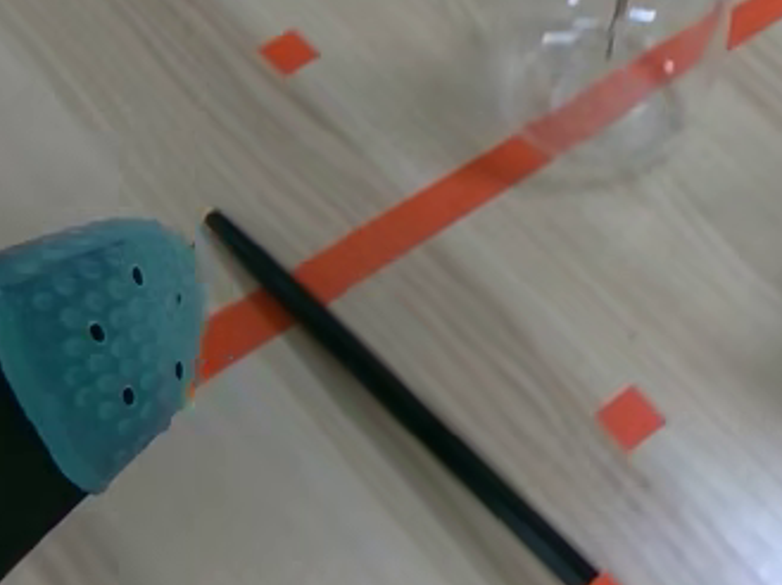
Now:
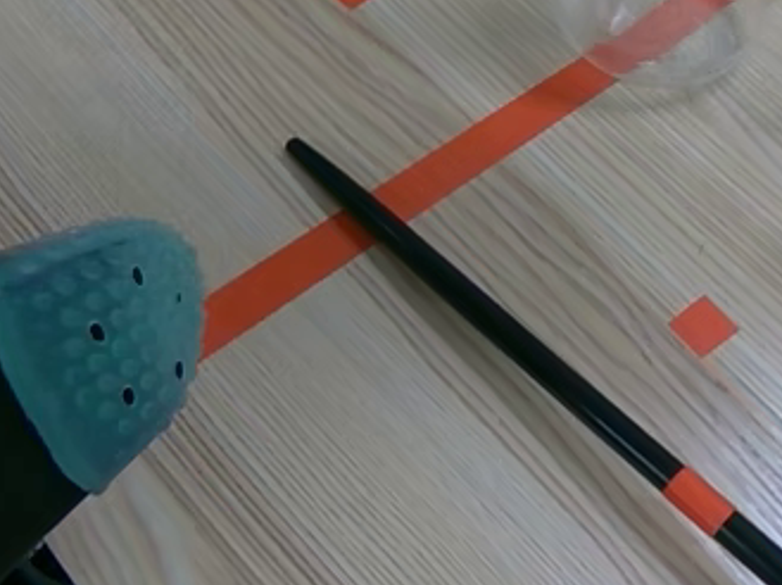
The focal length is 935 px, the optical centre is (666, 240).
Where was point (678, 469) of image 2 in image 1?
[597, 574]
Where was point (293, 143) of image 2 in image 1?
[213, 216]
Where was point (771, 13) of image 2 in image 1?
[713, 92]
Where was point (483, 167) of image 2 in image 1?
[411, 245]
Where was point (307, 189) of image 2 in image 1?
[225, 264]
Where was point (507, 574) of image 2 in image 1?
out of view
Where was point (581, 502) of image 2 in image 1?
out of view
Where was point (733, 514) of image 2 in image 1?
out of view
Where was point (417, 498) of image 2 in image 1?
out of view
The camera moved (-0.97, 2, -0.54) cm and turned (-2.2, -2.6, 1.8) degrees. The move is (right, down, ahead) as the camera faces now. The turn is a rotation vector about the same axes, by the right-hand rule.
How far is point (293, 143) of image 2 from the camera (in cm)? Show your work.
In image 1: (213, 216)
Lens distortion: small
Corrected for the turn = (213, 216) rotated by (2.2, 2.6, -1.8) degrees = (263, 194)
Parallax in y = 194 − 143 = 51 px
Pixels from centre = 194 − 240 = -46 px
Depth = (focal length × move down − pixels from centre × move ahead) ÷ parallax = (935 × 2 − (-46) × (-0.54)) ÷ 51 = (1870 − 24.84) ÷ 51 = 1845.16 ÷ 51 = 36.2 cm
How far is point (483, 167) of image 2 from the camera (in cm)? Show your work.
In image 1: (411, 245)
Lens distortion: small
Corrected for the turn = (411, 245) rotated by (2.2, 2.6, -1.8) degrees = (456, 216)
Parallax in y = 216 − 167 = 49 px
Pixels from centre = 216 − 240 = -24 px
Depth = (focal length × move down − pixels from centre × move ahead) ÷ parallax = (935 × 2 − (-24) × (-0.54)) ÷ 49 = (1870 − 12.96) ÷ 49 = 1857.04 ÷ 49 = 37.9 cm
